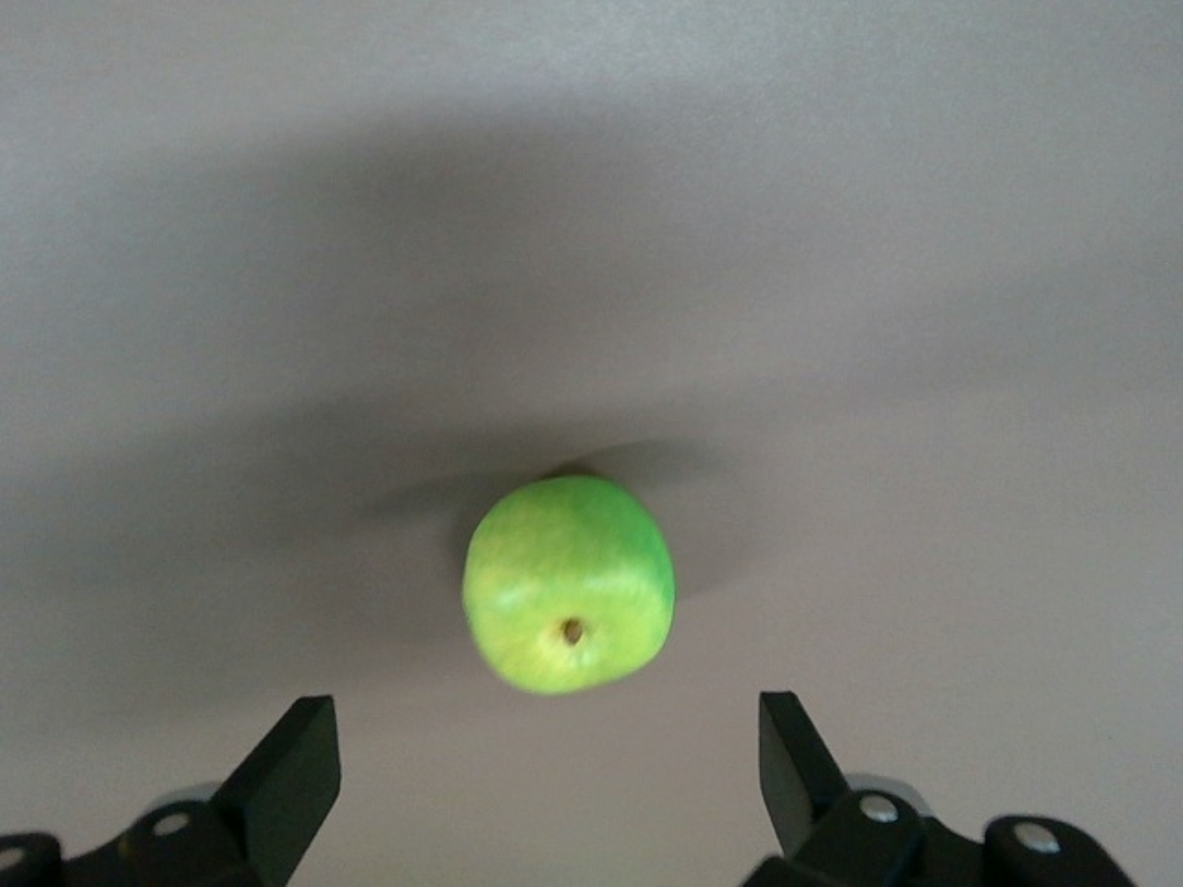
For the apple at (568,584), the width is 8.0 cm.
